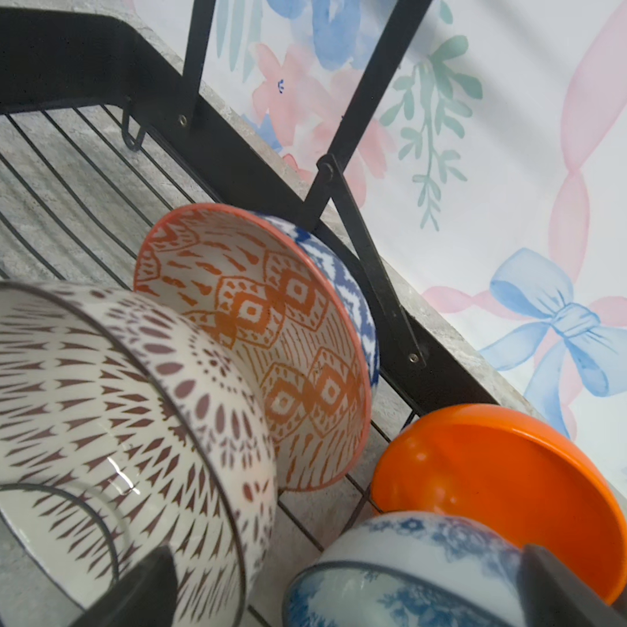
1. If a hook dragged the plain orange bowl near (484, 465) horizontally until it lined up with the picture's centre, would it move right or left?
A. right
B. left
B. left
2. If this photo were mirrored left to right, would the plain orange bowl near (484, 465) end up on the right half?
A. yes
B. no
B. no
